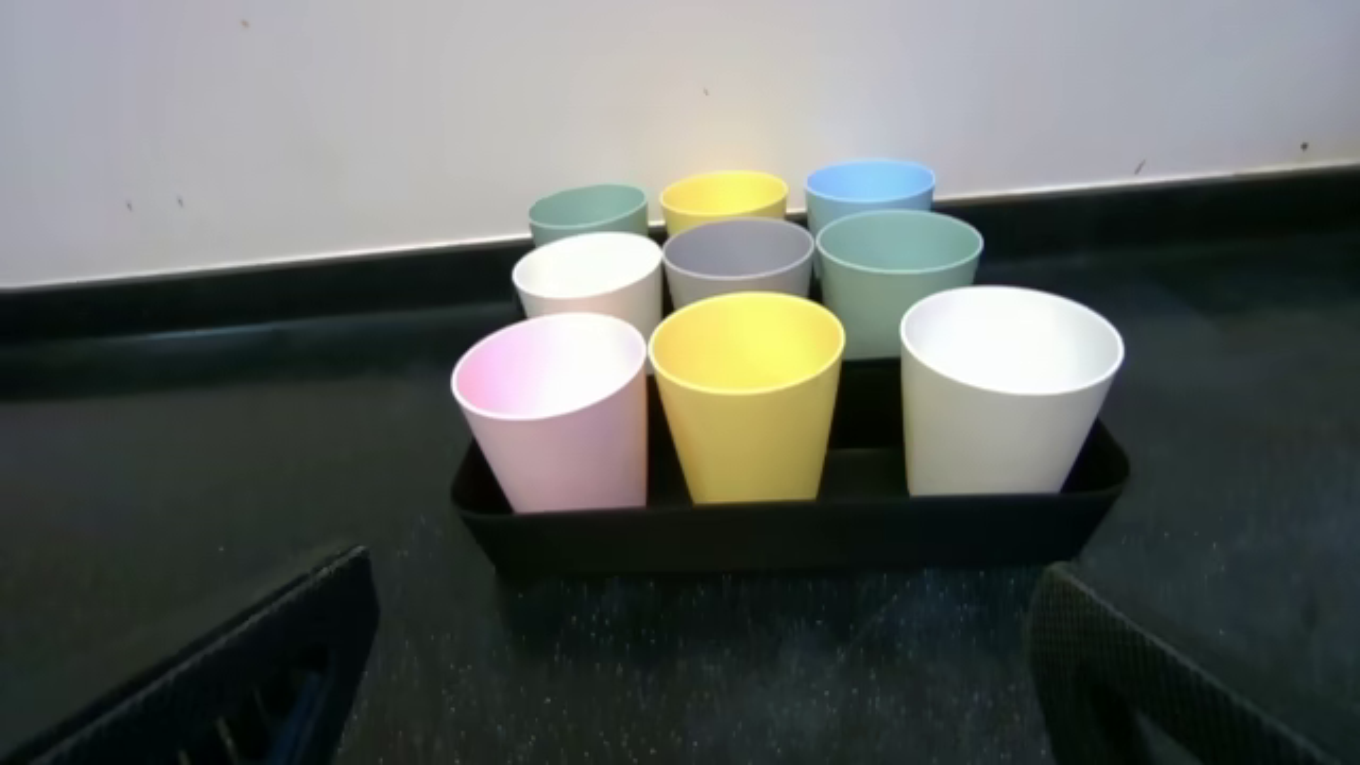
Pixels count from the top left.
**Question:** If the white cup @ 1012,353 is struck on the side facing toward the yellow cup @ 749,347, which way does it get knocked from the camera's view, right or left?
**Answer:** right

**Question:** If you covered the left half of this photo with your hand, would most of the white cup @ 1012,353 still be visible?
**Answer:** yes

